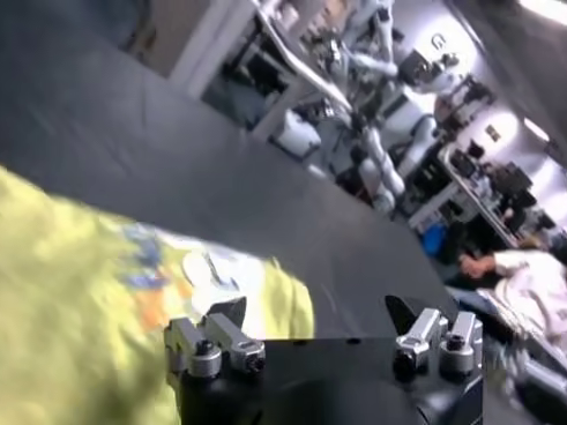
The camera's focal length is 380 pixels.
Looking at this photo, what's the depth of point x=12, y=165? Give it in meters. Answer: Roughly 0.318 m from the viewpoint.
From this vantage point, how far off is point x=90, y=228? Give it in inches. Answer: About 12.4 in.
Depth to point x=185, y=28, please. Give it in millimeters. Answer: Roughly 1400 mm from the viewpoint.
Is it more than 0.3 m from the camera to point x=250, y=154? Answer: Yes
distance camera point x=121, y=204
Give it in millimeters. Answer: 368 mm from the camera.
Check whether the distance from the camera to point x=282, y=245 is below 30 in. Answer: Yes
